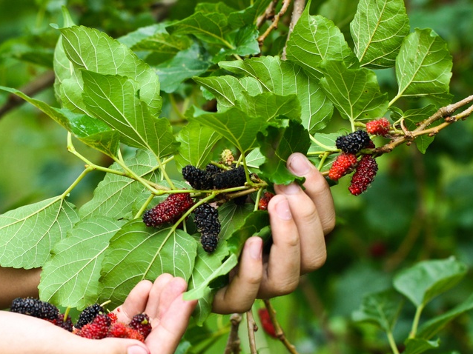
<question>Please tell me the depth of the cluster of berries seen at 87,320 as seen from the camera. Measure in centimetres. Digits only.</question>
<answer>51.2</answer>
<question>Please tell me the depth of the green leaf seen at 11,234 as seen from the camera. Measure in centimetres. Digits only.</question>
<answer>54.0</answer>
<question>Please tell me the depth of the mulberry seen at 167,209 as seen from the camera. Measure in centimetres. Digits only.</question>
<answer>50.9</answer>
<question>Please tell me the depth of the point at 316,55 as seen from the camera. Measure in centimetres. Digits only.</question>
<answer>49.3</answer>
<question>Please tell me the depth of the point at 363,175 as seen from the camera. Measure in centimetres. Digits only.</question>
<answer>49.6</answer>
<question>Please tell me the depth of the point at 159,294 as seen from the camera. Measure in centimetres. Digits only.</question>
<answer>50.6</answer>
